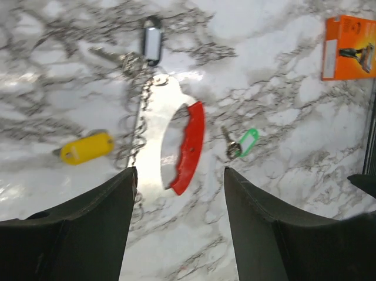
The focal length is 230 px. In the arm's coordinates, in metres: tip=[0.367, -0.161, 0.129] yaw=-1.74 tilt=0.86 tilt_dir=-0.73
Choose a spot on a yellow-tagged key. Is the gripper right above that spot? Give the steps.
Yellow-tagged key: at (87, 148)
Going straight down, the gripper lands at: (128, 144)
Gap right in the picture ≈ -0.041 m
Gap up in the picture ≈ 0.001 m
Picture right, in the arm's axes = (cos(yaw), sin(yaw)) = (cos(-1.74), sin(-1.74)) = (-0.168, -0.986)
Picture up, in the arm's axes = (-sin(yaw), cos(yaw)) = (0.986, -0.168)
Move = gap right * picture right + gap up * picture up = -0.041 * (-0.168, -0.986) + 0.001 * (0.986, -0.168) = (0.008, 0.040) m
Target = tip + move = (0.367, -0.161) + (0.008, 0.040) = (0.375, -0.121) m
Distance to move = sqrt(0.008^2 + 0.040^2) = 0.041 m
Lined up (within 0.02 m)? 0.041 >= 0.02, so no
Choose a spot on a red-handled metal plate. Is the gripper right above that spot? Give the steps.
Red-handled metal plate: at (190, 143)
Going straight down, the gripper lands at: (128, 144)
Gap right in the picture ≈ 0.075 m
Gap up in the picture ≈ -0.005 m
Picture right, in the arm's axes = (cos(yaw), sin(yaw)) = (cos(-1.74), sin(-1.74)) = (-0.168, -0.986)
Picture up, in the arm's axes = (-sin(yaw), cos(yaw)) = (0.986, -0.168)
Move = gap right * picture right + gap up * picture up = 0.075 * (-0.168, -0.986) + (-0.005) * (0.986, -0.168) = (-0.018, -0.073) m
Target = tip + move = (0.367, -0.161) + (-0.018, -0.073) = (0.349, -0.234) m
Distance to move = sqrt((-0.018)^2 + (-0.073)^2) = 0.075 m
Lined up (within 0.02 m)? 0.075 >= 0.02, so no
